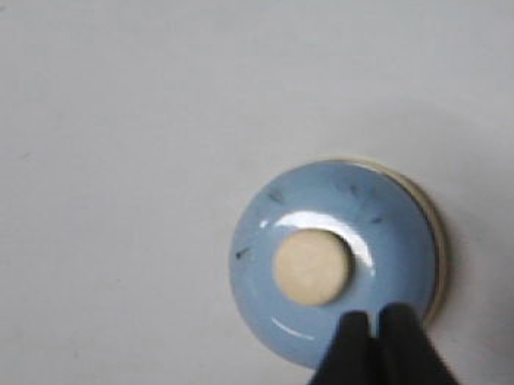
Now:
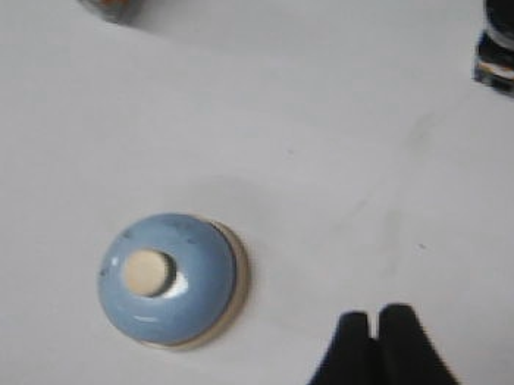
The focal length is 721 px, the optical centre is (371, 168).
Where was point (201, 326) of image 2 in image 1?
hidden
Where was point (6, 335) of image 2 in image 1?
[89, 314]
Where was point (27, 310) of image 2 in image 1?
[118, 281]
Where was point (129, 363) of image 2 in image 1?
[264, 377]
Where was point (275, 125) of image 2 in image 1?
[500, 30]
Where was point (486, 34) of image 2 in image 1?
out of view
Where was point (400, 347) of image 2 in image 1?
on the gripper
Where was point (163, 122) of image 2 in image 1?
[323, 13]
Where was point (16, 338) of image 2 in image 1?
[104, 320]
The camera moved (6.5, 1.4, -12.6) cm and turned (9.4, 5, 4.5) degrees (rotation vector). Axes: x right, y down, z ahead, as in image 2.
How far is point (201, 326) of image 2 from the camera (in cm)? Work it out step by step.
Same point in image 1: hidden, so can't triangulate
Depth ≈ 31.3 cm
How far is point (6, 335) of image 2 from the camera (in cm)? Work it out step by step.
Same point in image 1: (89, 314)
Lens distortion: small
Corrected for the turn = (89, 314) rotated by (-9.4, -5, -4.5) degrees = (15, 478)
Shift in y = 478 − 335 = 143 px
Pixels from centre = 478 − 168 = 310 px
Depth = (focal length × move down − pixels from centre × move ahead) ÷ shift = (721 × 1.4 − 310 × (-12.6)) ÷ 143 = (1009.4 − (-3906)) ÷ 143 = 4915.4 ÷ 143 = 34.4 cm
